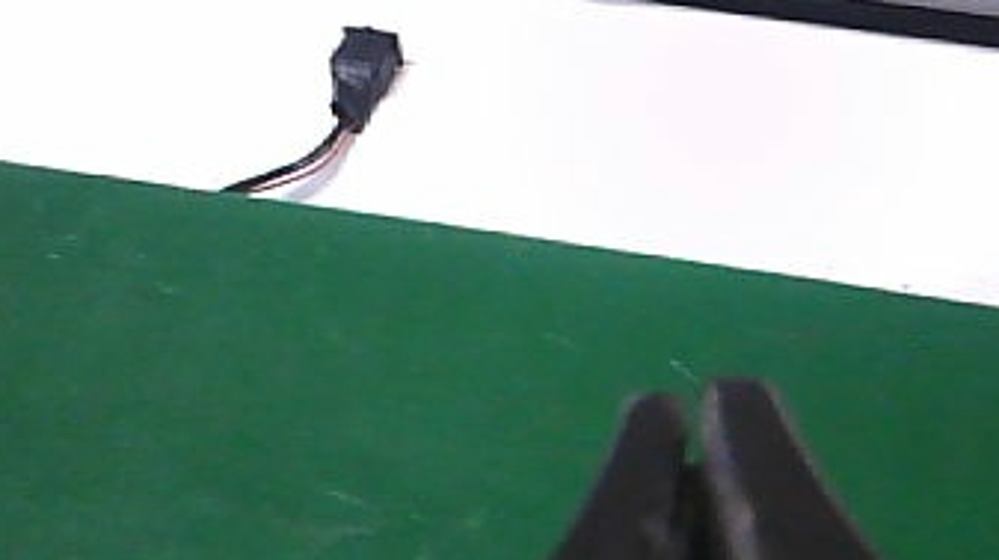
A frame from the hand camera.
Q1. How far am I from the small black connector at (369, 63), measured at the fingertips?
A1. I'd put it at 41.4 cm.

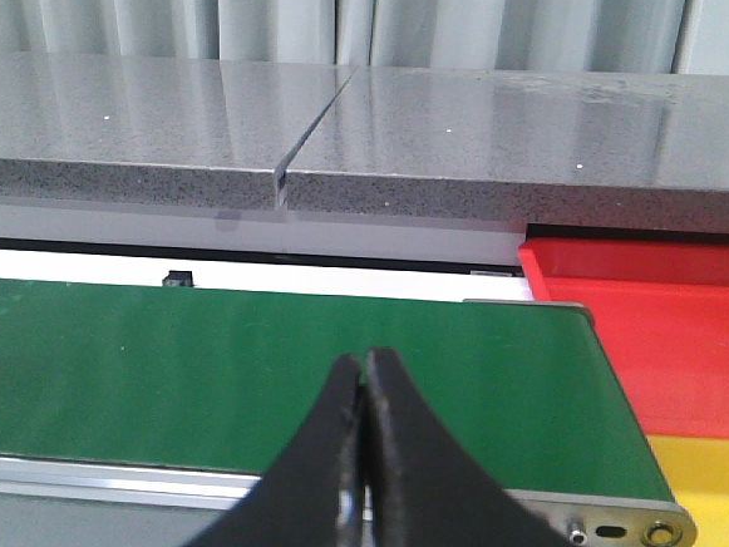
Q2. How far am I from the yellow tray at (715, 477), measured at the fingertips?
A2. I'd put it at 30.6 cm.

